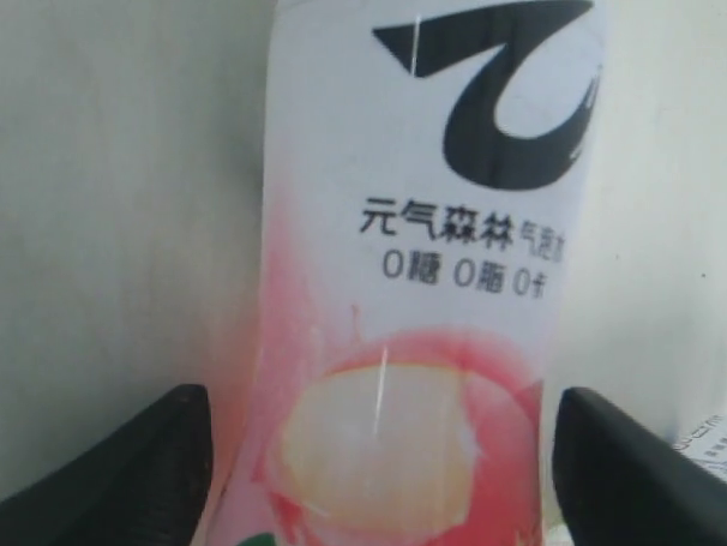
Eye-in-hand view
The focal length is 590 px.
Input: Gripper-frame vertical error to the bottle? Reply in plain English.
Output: Roughly 6.1 cm up.
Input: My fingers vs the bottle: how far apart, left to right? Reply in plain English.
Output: 0.6 cm to the right, roughly.
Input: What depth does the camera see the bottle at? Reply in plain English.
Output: Approximately 9.0 cm.
